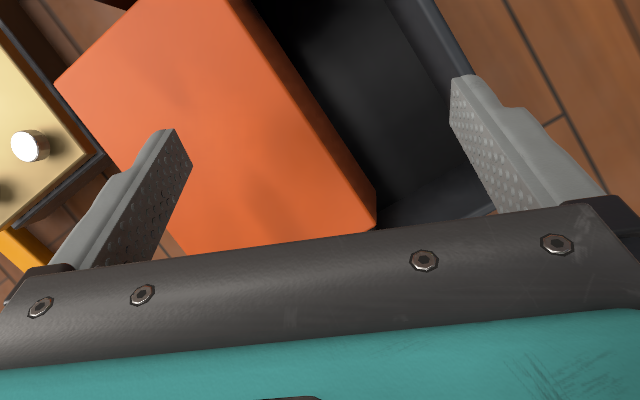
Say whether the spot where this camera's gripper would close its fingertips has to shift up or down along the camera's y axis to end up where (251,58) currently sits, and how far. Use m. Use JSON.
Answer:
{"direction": "up", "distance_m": 0.037}

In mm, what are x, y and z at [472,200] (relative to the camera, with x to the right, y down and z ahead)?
(76, 0, 182)

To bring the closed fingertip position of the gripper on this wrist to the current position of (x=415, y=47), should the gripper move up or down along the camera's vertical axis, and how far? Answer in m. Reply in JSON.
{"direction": "up", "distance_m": 0.059}

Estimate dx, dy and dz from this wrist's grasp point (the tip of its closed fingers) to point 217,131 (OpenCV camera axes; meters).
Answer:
(-0.049, -0.005, 0.037)

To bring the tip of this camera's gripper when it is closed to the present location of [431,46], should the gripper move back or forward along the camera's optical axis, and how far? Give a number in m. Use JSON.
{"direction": "forward", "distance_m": 0.023}

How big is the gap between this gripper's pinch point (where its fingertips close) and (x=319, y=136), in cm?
3.4

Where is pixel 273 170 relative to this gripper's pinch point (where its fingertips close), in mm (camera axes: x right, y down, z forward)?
(-21, 15, 39)

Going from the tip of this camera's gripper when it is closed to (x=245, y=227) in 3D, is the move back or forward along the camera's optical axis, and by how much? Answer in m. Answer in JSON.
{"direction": "forward", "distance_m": 0.051}

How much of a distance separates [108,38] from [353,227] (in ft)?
0.512

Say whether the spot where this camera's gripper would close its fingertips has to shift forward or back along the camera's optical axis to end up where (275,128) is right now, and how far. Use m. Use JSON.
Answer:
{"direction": "forward", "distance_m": 0.033}

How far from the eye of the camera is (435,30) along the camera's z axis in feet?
0.497

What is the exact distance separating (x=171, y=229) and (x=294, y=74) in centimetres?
11.7

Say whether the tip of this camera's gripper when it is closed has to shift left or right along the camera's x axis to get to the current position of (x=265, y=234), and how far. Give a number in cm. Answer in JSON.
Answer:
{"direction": "left", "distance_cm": 2.6}

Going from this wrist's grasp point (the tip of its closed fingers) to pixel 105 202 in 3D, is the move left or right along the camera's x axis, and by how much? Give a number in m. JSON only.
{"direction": "left", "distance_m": 0.065}

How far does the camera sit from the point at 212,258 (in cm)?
7.0

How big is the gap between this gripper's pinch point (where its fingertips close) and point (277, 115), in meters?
0.037

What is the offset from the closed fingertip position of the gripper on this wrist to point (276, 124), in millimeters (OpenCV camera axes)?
(-18, -7, 32)

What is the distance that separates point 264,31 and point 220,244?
0.125 metres

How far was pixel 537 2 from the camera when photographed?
21.5cm

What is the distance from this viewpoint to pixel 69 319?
0.213 feet
